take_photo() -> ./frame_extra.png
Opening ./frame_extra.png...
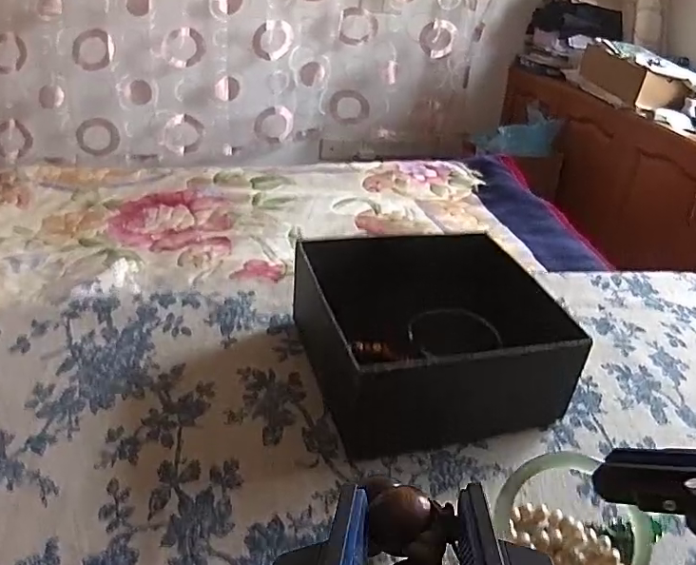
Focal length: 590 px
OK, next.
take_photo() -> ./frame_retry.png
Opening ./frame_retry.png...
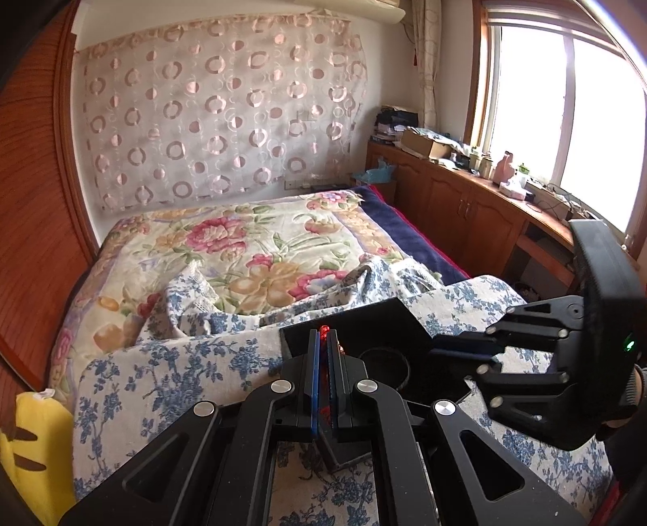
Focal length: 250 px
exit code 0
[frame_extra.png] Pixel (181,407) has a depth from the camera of 298 mm.
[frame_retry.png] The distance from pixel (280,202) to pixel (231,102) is 985 mm.
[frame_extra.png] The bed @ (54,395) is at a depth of 298 mm.
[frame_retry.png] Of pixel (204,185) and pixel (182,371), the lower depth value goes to pixel (182,371).
